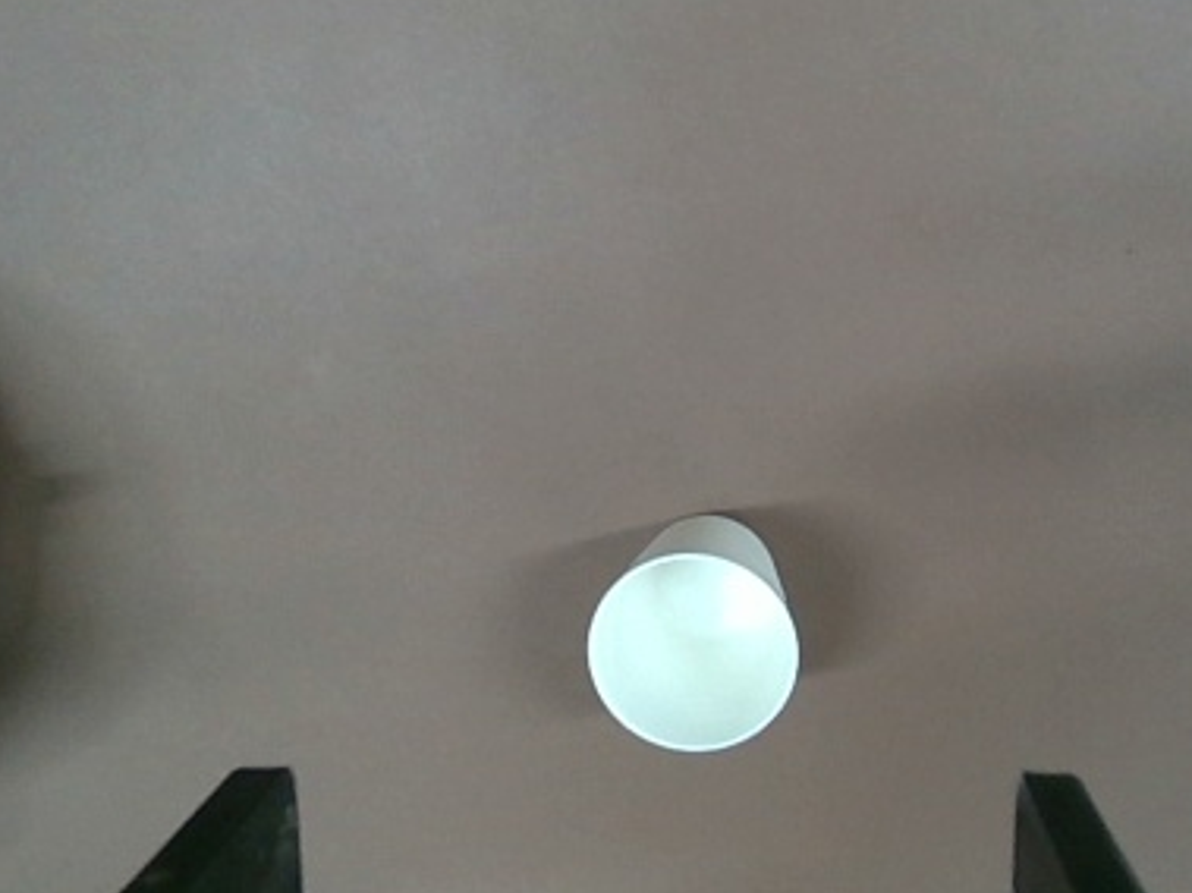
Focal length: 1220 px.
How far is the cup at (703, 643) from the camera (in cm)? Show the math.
Real size ≈ 7.6 cm
Endpoints: (629, 569), (776, 716)
Size in pixels = √((776 − 629)² + (716 − 569)²) = 208 px
Depth = focal length × real size ÷ size in pixels = 1220 × 7.6 ÷ 208 = 44.6 cm
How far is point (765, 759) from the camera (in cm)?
54.2
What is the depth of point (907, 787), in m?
0.543
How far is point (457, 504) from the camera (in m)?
0.522
